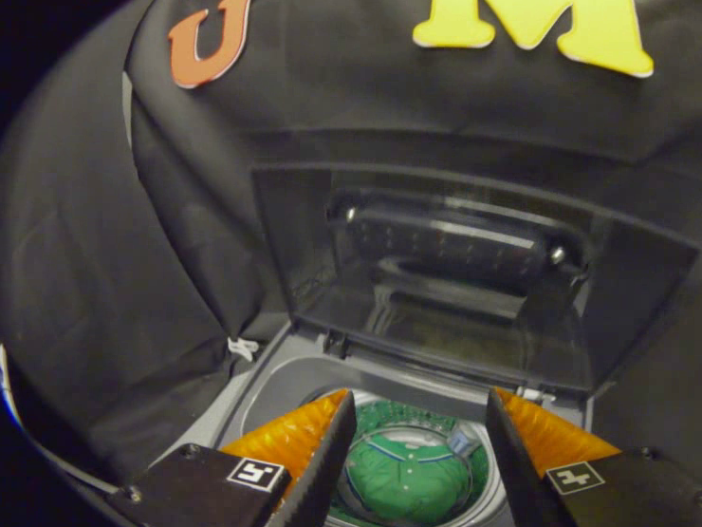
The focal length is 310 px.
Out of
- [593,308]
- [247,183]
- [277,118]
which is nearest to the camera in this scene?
[593,308]

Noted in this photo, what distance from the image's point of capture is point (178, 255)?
90.8 cm

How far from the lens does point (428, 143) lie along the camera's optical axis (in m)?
0.472

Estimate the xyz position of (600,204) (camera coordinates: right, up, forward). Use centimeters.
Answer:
(43.4, 13.2, 40.3)

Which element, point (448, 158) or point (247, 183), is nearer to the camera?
point (448, 158)

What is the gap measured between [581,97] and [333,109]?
0.418m

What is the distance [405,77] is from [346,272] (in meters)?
0.380

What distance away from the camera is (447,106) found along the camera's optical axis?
40.9 centimetres

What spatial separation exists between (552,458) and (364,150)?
564 millimetres

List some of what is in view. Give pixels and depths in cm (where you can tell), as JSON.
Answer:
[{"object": "top-loading washing machine", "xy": [269, 381], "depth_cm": 32.6}, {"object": "white-trimmed collar", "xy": [431, 461]}]

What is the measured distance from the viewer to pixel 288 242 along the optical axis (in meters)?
0.288

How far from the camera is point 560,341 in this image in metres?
0.215

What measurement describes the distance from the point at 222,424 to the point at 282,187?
28.9 cm

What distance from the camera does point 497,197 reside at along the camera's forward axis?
17.4 centimetres

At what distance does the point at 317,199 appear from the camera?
0.240 m

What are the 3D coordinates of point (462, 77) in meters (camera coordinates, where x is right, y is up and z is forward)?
(0.145, 0.333, 0.362)

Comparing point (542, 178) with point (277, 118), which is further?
point (277, 118)

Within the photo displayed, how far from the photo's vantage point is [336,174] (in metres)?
0.216
